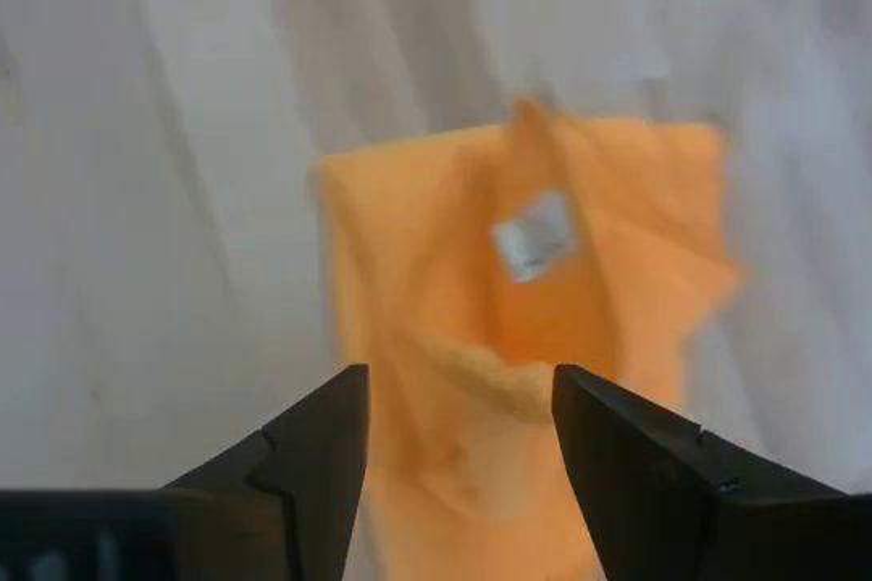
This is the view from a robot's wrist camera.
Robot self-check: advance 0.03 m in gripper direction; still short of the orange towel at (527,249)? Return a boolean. true
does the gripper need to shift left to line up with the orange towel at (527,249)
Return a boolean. false
